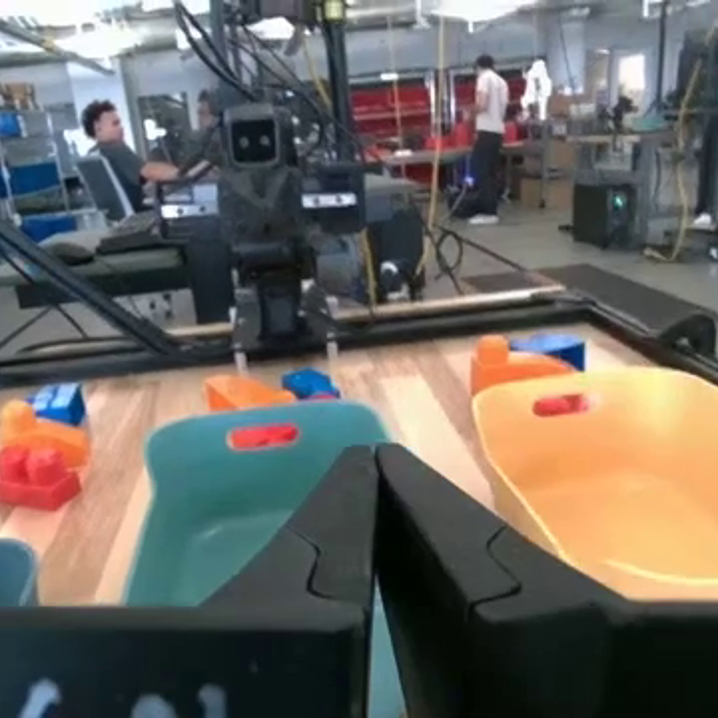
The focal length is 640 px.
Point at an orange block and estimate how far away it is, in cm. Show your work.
Position in the image: (30, 431)
Endpoints: (1, 421), (88, 444)
Apparent size = sqrt((88 - 1)^2 + (444 - 421)^2) = 90 px
Actual size: about 7.2 cm
Depth = focal length * actual size / apparent size = 640 * 7.2 / 90 = 51.2 cm
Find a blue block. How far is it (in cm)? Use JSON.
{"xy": [557, 346], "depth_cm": 62.0}
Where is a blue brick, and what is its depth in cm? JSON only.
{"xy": [56, 401], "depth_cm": 60.6}
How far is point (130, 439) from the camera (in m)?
0.59
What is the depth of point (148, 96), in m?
4.14
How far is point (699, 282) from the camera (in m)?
3.67
